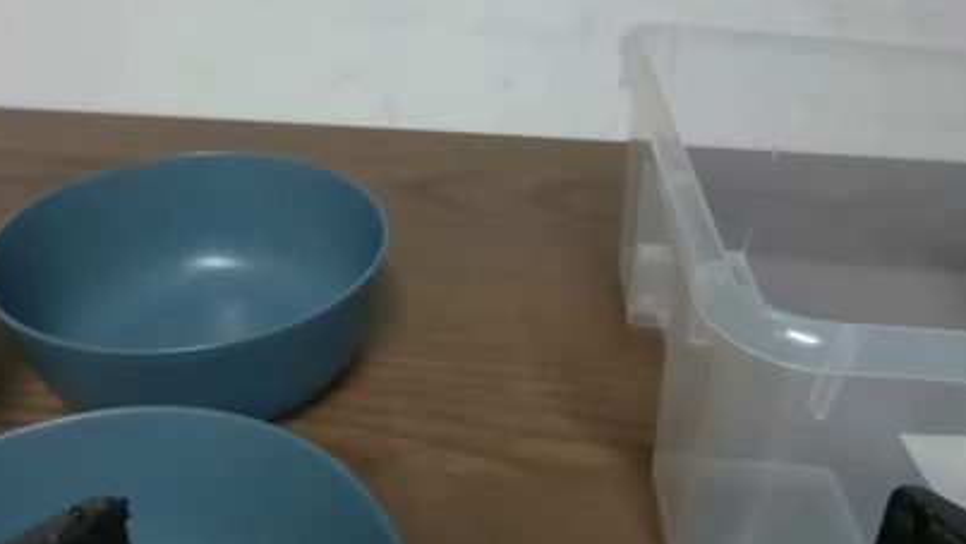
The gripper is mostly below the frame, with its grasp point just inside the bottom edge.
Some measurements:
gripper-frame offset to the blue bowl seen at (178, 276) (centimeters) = 16.2 to the left, 11.5 down, 28.8 forward
